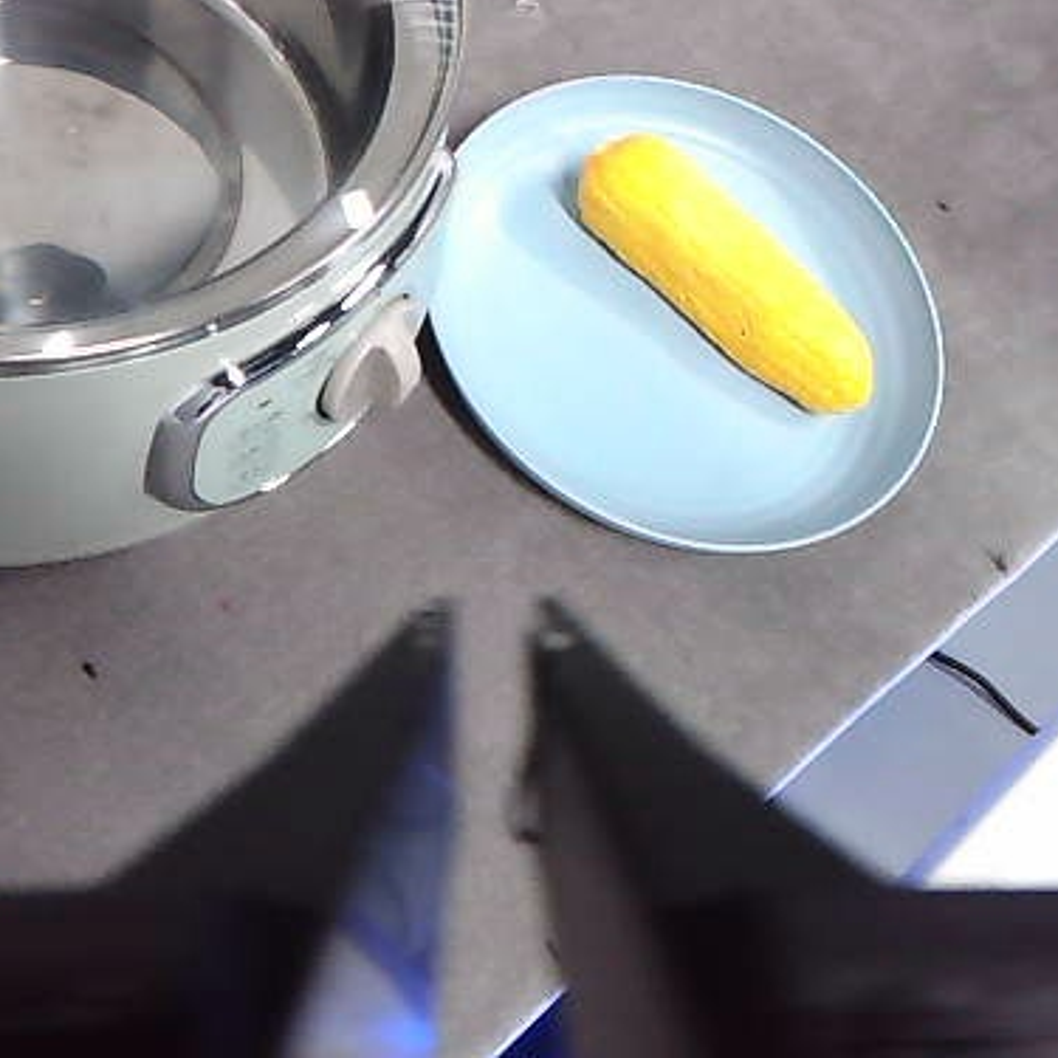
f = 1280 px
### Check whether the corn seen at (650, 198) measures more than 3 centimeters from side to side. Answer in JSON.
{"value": true}

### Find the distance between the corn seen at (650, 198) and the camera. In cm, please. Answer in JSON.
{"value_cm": 46.7}

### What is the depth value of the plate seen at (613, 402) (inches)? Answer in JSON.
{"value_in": 17.9}

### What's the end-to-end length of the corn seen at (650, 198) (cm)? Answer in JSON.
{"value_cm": 13.4}

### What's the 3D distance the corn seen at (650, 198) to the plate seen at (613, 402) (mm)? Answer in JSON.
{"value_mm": 77}

